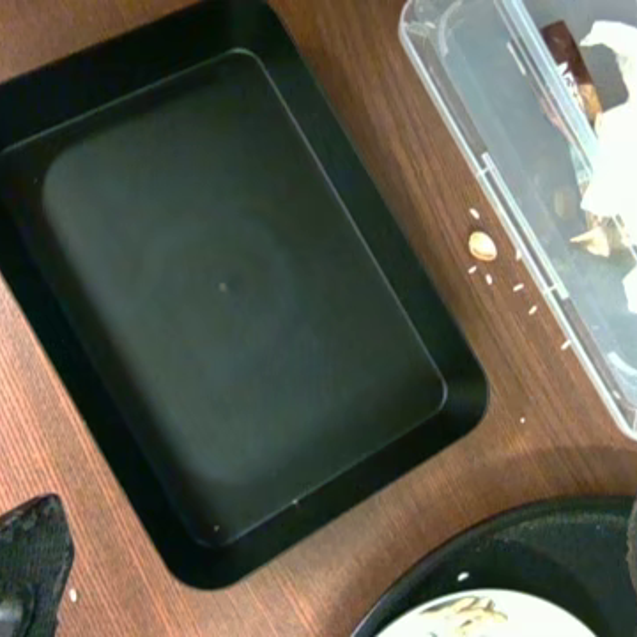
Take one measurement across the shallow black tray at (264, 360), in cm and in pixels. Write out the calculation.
Actual size: about 28.0 cm
Edge pixels: (83, 51), (346, 506)
Size in pixels = sqrt((346 - 83)^2 + (506 - 51)^2) = 526 px
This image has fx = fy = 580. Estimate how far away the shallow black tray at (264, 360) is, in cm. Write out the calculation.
Distance = focal length * actual size / size in pixels = 580 * 28.0 / 526 = 30.9 cm
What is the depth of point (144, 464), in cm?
30.9
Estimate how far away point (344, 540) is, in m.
0.33
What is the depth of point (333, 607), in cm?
32.2
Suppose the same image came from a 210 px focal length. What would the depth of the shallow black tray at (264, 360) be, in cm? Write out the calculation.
Distance = focal length * actual size / size in pixels = 210 * 28.0 / 526 = 11.2 cm
